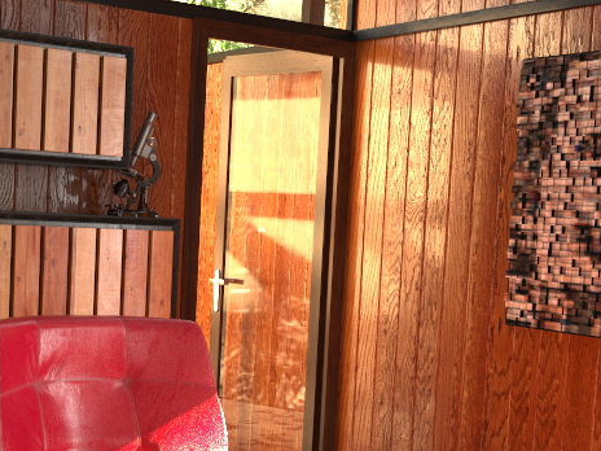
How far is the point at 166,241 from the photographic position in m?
3.78

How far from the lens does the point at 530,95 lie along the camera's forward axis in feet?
12.3

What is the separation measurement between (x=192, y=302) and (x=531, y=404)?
4.18 ft

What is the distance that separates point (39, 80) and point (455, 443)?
189cm

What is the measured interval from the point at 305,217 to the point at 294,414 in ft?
2.68

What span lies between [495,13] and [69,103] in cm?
147

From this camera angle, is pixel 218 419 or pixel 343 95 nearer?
pixel 218 419

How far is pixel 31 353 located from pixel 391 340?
1.94m

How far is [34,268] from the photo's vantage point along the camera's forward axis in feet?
11.5

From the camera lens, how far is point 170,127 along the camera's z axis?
4139mm

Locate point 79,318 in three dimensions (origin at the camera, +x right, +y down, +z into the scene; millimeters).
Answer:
(-550, 230, 2836)

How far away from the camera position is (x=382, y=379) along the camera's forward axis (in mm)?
4398

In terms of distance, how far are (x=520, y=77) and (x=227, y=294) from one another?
175 centimetres

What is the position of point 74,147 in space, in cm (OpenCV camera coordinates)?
(-70, -24, 358)

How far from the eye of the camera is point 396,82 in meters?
4.41

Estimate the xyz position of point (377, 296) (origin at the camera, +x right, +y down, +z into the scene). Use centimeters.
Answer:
(30, 27, 445)

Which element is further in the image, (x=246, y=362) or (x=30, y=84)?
(x=246, y=362)

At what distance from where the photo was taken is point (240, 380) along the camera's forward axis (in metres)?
4.97

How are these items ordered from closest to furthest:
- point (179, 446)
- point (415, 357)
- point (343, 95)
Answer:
point (179, 446)
point (415, 357)
point (343, 95)

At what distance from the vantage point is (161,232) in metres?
3.77

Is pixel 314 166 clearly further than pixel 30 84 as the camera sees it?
Yes

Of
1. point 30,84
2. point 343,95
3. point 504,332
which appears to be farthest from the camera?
point 343,95

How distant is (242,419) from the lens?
16.2 ft
